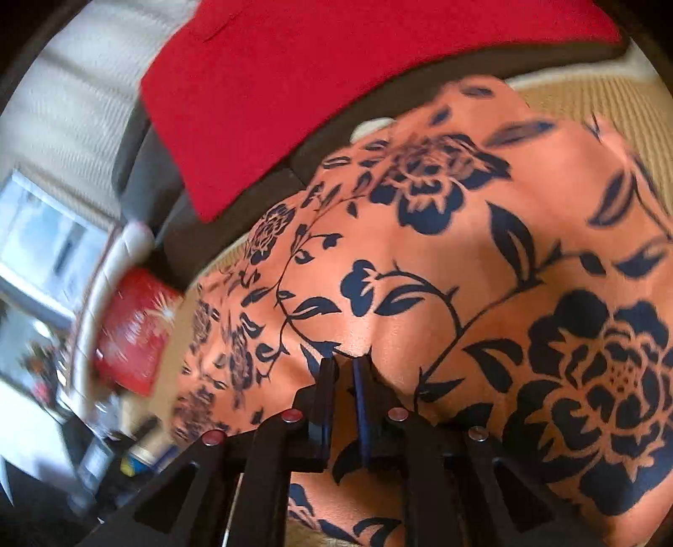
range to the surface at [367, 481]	82 millimeters
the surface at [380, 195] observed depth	143 millimeters
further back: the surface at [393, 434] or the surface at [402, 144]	The surface at [402, 144]
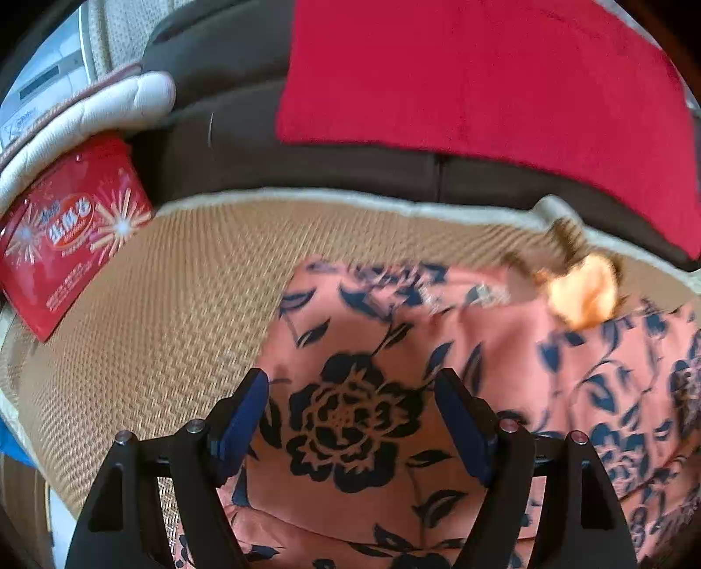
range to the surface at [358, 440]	118 millimeters
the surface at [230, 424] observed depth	74 millimeters
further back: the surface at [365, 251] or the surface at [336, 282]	The surface at [365, 251]
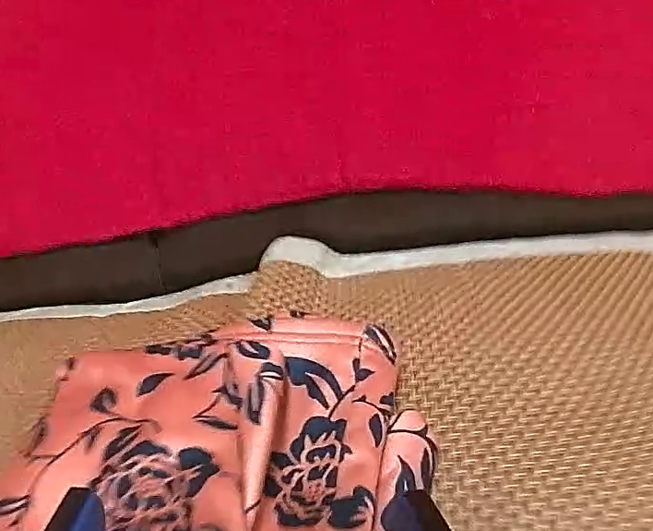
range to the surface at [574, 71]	544 millimeters
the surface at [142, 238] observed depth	601 millimeters
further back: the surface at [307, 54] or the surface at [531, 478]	The surface at [307, 54]
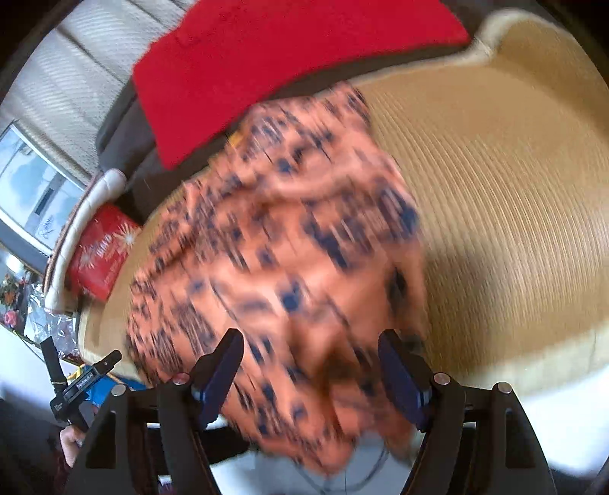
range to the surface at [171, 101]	450 millimeters
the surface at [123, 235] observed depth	673 millimeters
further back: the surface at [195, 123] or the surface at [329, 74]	The surface at [195, 123]
